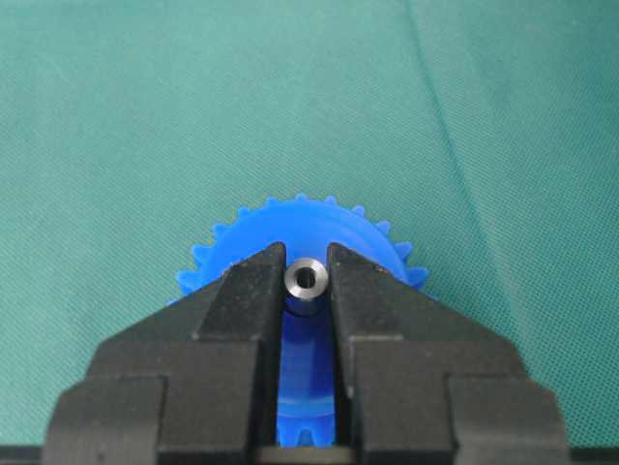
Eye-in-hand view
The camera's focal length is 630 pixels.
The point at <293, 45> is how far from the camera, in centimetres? 27.1 centimetres
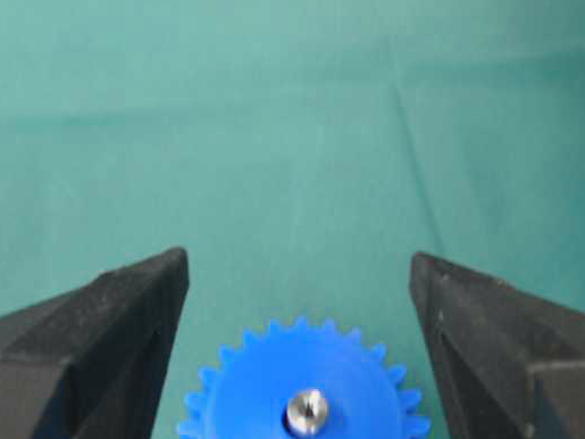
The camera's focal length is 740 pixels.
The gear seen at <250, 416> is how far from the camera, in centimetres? 21.6 centimetres
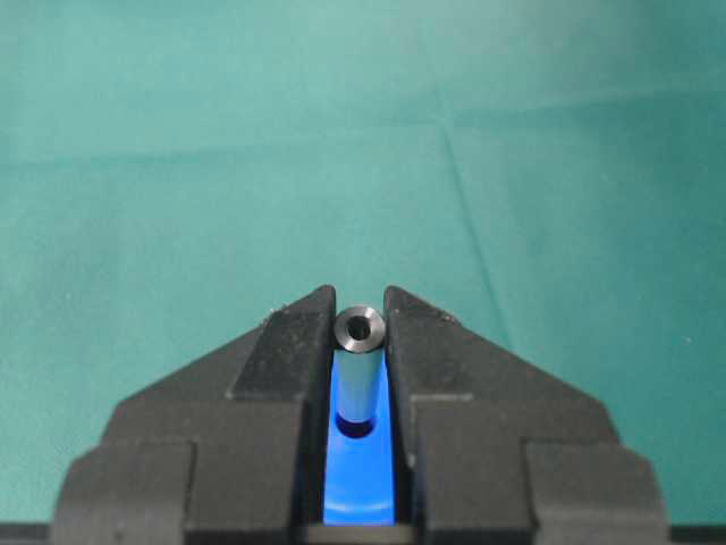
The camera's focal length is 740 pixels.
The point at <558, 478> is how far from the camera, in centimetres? 8.0 centimetres
